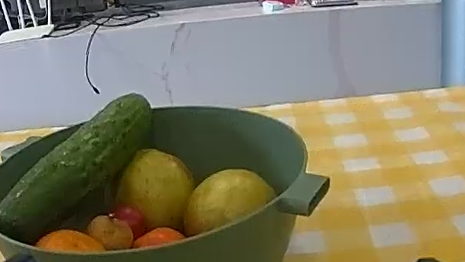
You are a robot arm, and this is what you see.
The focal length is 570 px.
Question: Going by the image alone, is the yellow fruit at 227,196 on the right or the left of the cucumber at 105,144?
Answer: right

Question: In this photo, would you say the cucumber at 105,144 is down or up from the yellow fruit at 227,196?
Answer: up

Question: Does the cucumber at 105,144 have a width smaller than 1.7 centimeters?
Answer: No

